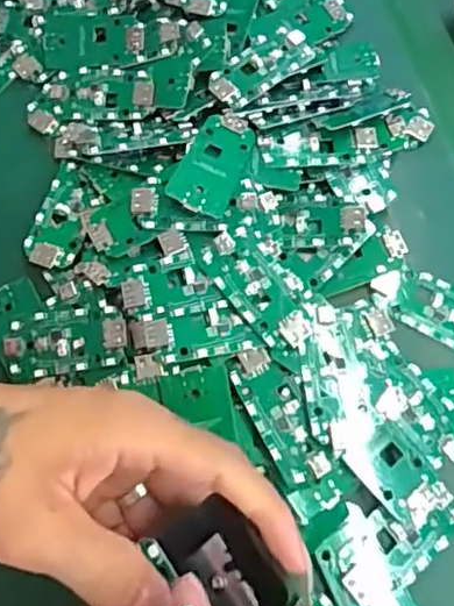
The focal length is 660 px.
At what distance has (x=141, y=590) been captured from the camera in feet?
0.815

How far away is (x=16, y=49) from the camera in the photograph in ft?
1.241

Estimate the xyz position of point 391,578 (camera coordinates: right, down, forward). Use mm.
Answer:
(73, 119, 327)

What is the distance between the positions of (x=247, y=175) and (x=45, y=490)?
0.183 meters

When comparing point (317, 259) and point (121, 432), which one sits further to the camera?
point (317, 259)

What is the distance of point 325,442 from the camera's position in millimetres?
316

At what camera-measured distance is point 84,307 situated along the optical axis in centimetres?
33.8

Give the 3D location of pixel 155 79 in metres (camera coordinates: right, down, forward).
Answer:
(-0.041, -0.129, 0.361)

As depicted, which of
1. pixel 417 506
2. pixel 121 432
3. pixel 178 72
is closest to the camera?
pixel 121 432

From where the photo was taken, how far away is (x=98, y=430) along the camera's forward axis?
24.3 centimetres

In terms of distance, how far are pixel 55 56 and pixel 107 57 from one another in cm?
3.4

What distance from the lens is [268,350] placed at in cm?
32.9

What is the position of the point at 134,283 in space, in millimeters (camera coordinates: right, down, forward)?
(-46, -12, 330)

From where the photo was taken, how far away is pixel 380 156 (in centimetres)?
35.6

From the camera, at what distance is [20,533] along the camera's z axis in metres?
0.236

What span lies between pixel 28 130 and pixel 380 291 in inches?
8.62

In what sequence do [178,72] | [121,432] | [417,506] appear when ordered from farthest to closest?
[178,72]
[417,506]
[121,432]

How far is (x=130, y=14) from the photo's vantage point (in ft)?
1.180

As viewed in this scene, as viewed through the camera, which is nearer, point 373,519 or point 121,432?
point 121,432

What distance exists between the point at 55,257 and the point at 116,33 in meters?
0.136

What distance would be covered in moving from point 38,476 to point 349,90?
25.1 centimetres
